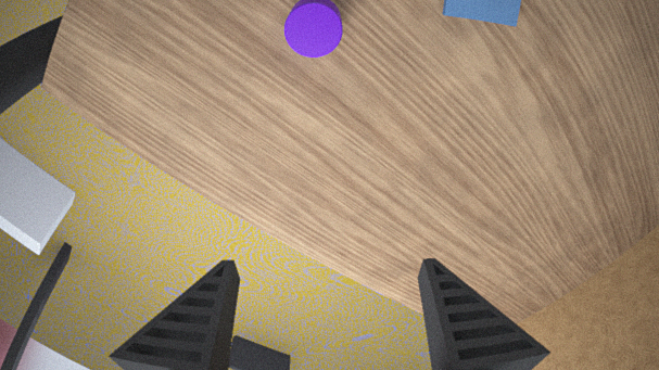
Query: Whether the cylinder is to the gripper's right.
a) Yes
b) No
Result: b
Query: Give the straight-line distance between the spot at pixel column 492, row 241 and the tool tip.
a) 227 millimeters
b) 450 millimeters
c) 891 millimeters
Result: b
Query: Left of the end effector or right of it, where's the spot at pixel column 610, row 59?
a) left
b) right
Result: b
Query: I want to know how far the cylinder is from the camera.
a) 68 millimeters
b) 529 millimeters
c) 135 millimeters
d) 267 millimeters
Result: d
